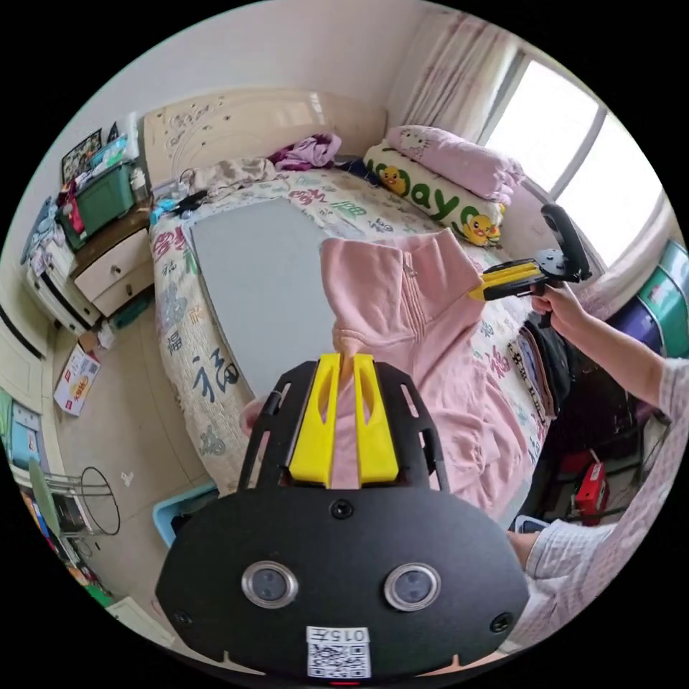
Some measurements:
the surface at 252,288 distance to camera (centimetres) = 48.8
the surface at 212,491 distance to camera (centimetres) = 29.9
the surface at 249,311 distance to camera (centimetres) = 45.6
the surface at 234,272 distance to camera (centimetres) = 50.3
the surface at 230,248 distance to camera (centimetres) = 54.6
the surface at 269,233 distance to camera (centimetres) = 61.1
